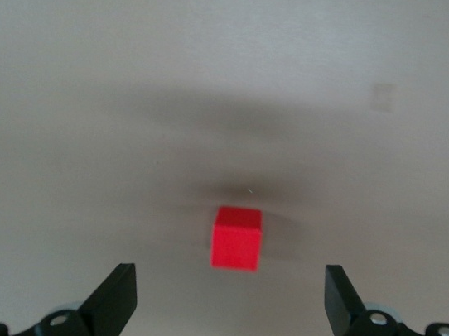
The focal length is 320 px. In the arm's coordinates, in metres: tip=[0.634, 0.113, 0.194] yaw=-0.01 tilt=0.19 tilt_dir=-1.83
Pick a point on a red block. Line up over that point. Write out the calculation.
Red block: at (237, 230)
Spot straight below the gripper: (250, 158)
Offset right in the picture ≈ -0.012 m
Offset up in the picture ≈ -0.060 m
Picture right, in the arm's axes = (cos(yaw), sin(yaw)) = (cos(-0.01), sin(-0.01)) = (1.000, -0.010)
Picture up, in the arm's axes = (-sin(yaw), cos(yaw)) = (0.010, 1.000)
Move = offset right × picture right + offset up × picture up = -0.012 × (1.000, -0.010) + (-0.060) × (0.010, 1.000) = (-0.013, -0.060) m
New position = tip + move = (0.634, 0.113) + (-0.013, -0.060) = (0.621, 0.053) m
Distance to move = √((-0.013)² + (-0.060)²) = 0.061 m
Lined up to begin with (within 0.02 m)? 0.061 ≥ 0.02, so no
